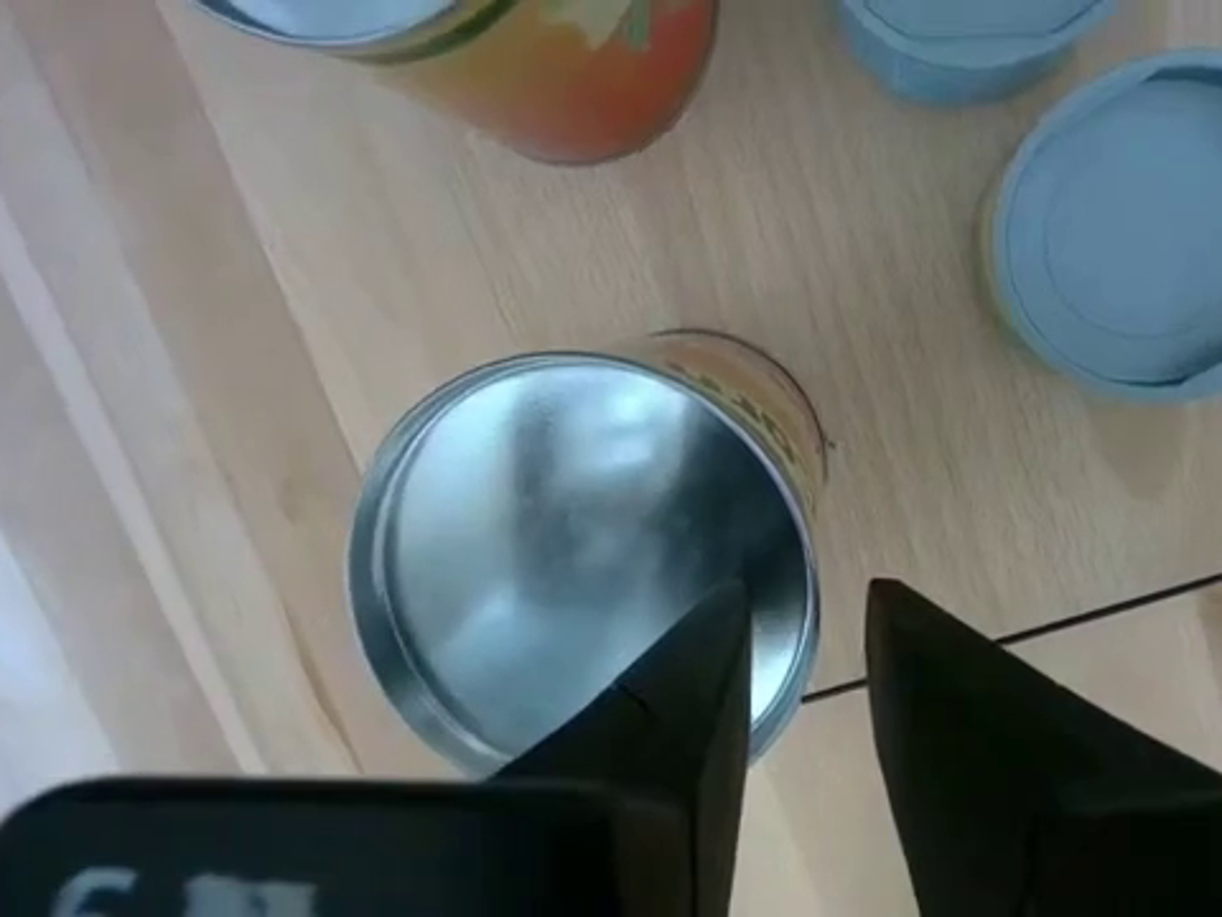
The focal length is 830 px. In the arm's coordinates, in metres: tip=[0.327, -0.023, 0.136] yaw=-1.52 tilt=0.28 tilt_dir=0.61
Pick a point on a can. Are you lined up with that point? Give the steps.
Can: at (594, 482)
Going straight down, the gripper lands at: (805, 601)
Gap right in the image ≈ -0.029 m
Gap up in the image ≈ 0.017 m
Image right, in the arm's axes = (cos(yaw), sin(yaw)) = (cos(-1.52), sin(-1.52)) = (0.051, -0.999)
Image up, in the arm's axes = (-sin(yaw), cos(yaw)) = (0.999, 0.051)
Move = gap right * image right + gap up * image up = -0.029 * (0.051, -0.999) + 0.017 * (0.999, 0.051) = (0.016, 0.030) m
Goal = tip + move = (0.327, -0.023) + (0.016, 0.030) = (0.343, 0.007) m
Distance to move = sqrt(0.016^2 + 0.030^2) = 0.034 m
Lined up (within 0.02 m)? 0.034 >= 0.02, so no
